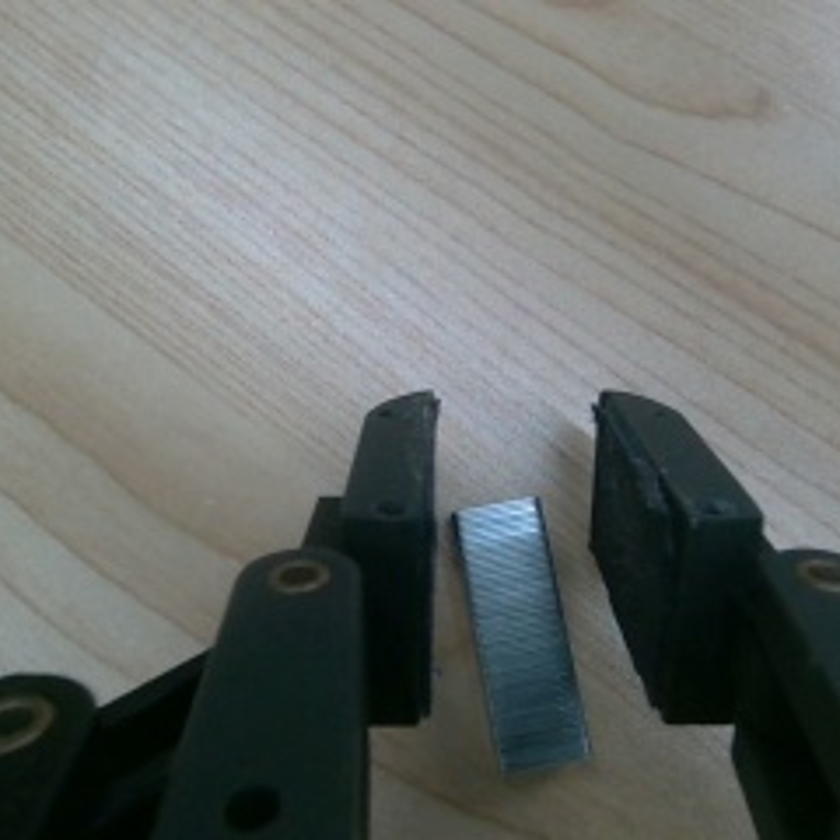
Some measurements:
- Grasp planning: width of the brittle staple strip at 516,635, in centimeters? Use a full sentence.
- The physical width of the brittle staple strip at 516,635 comes out to 1.2 cm.
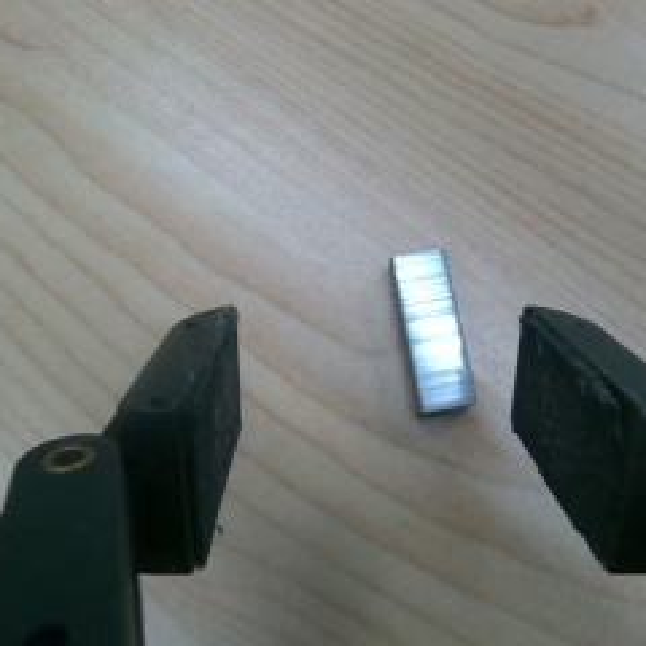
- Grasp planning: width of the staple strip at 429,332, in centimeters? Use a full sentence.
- The physical width of the staple strip at 429,332 comes out to 1.3 cm.
